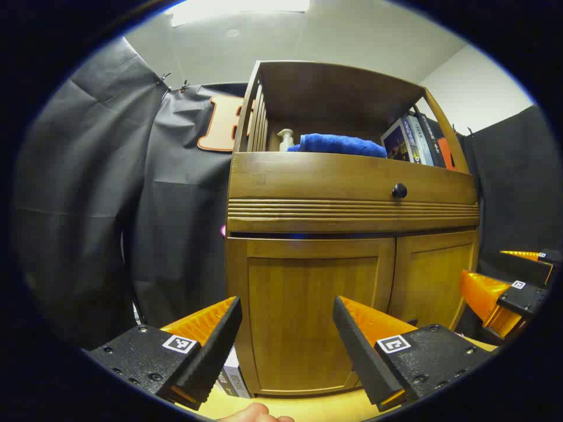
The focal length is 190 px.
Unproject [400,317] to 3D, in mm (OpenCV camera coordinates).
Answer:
(224, 231, 249)

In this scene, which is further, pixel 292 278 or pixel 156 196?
pixel 156 196

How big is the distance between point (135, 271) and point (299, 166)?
579mm

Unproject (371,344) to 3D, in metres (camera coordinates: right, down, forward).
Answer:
(0.046, 0.080, 0.065)

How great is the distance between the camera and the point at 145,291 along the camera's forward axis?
42.5cm

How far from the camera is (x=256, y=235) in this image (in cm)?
26.9

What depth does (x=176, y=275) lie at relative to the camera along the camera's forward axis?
1.643 ft

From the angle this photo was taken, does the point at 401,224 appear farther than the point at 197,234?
No

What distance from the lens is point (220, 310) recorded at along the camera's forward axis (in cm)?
11.5

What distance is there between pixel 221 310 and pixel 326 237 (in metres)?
0.19

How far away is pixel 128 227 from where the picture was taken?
1.429 feet

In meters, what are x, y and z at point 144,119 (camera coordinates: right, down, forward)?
(-0.556, -0.419, 0.514)

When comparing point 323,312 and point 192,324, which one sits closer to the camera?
point 192,324

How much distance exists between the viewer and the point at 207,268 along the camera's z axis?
574 mm

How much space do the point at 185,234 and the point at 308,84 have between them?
68.6cm

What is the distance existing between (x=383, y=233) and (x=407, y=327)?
0.22m

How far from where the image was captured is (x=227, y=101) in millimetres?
694

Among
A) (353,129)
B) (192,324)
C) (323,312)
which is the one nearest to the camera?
(192,324)

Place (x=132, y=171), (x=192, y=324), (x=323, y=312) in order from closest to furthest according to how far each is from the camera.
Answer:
(x=192, y=324)
(x=323, y=312)
(x=132, y=171)

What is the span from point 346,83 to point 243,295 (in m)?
0.70

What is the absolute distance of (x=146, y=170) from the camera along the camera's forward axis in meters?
0.51

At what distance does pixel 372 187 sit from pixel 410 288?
21.9 centimetres

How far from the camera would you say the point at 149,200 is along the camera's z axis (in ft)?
1.64
